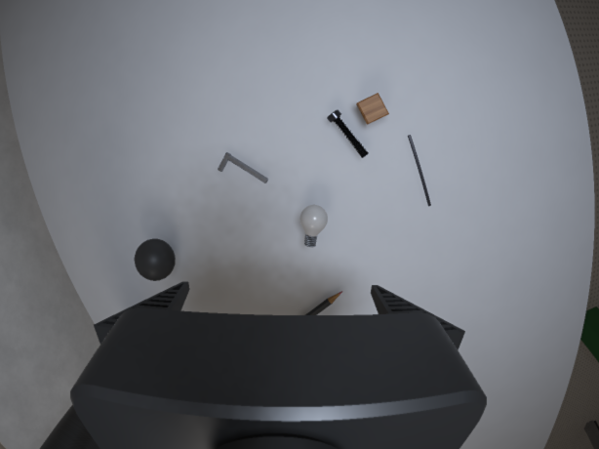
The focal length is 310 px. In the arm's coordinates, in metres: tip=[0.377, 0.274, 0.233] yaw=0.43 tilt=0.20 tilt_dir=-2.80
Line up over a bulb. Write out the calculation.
Bulb: pixel (313, 223)
Spot straight below the gripper: (317, 200)
Error right in the image ≈ 0.000 m
Error up in the image ≈ -0.017 m
Image right, in the arm's axes = (cos(yaw), sin(yaw)) = (cos(0.43), sin(0.43)) = (0.909, 0.417)
Image up, in the arm's axes = (-sin(yaw), cos(yaw)) = (-0.417, 0.909)
Move = error right * image right + error up * image up = 0.000 * (0.909, 0.417) + (-0.017) * (-0.417, 0.909) = (0.007, -0.015) m
Target = tip + move = (0.377, 0.274) + (0.007, -0.015) = (0.384, 0.259) m
Distance to move = sqrt(0.007^2 + (-0.015)^2) = 0.017 m
Lined up already (within 0.02 m)? 0.017 < 0.02, so yes
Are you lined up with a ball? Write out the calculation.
Ball: pixel (154, 260)
Spot straight below the gripper: (317, 200)
Error right in the image ≈ -0.194 m
Error up in the image ≈ -0.075 m
Image right, in the arm's axes = (cos(yaw), sin(yaw)) = (cos(0.43), sin(0.43)) = (0.909, 0.417)
Image up, in the arm's axes = (-sin(yaw), cos(yaw)) = (-0.417, 0.909)
Move = error right * image right + error up * image up = -0.194 * (0.909, 0.417) + (-0.075) * (-0.417, 0.909) = (-0.145, -0.149) m
Target = tip + move = (0.377, 0.274) + (-0.145, -0.149) = (0.232, 0.125) m
Distance to move = sqrt((-0.145)^2 + (-0.149)^2) = 0.208 m
Lined up (within 0.02 m)? 0.208 >= 0.02, so no
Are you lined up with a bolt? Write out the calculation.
Bolt: pixel (347, 133)
Spot straight below the gripper: (317, 200)
Error right in the image ≈ 0.030 m
Error up in the image ≈ 0.079 m
Image right, in the arm's axes = (cos(yaw), sin(yaw)) = (cos(0.43), sin(0.43)) = (0.909, 0.417)
Image up, in the arm's axes = (-sin(yaw), cos(yaw)) = (-0.417, 0.909)
Move = error right * image right + error up * image up = 0.030 * (0.909, 0.417) + 0.079 * (-0.417, 0.909) = (-0.006, 0.084) m
Target = tip + move = (0.377, 0.274) + (-0.006, 0.084) = (0.371, 0.358) m
Distance to move = sqrt((-0.006)^2 + 0.084^2) = 0.084 m
Lined up (within 0.02 m)? 0.084 >= 0.02, so no
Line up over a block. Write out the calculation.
Block: pixel (372, 108)
Spot straight below the gripper: (317, 200)
Error right in the image ≈ 0.053 m
Error up in the image ≈ 0.106 m
Image right, in the arm's axes = (cos(yaw), sin(yaw)) = (cos(0.43), sin(0.43)) = (0.909, 0.417)
Image up, in the arm's axes = (-sin(yaw), cos(yaw)) = (-0.417, 0.909)
Move = error right * image right + error up * image up = 0.053 * (0.909, 0.417) + 0.106 * (-0.417, 0.909) = (0.004, 0.118) m
Target = tip + move = (0.377, 0.274) + (0.004, 0.118) = (0.381, 0.392) m
Distance to move = sqrt(0.004^2 + 0.118^2) = 0.118 m
Lined up already (within 0.02 m)? 0.118 >= 0.02, so no
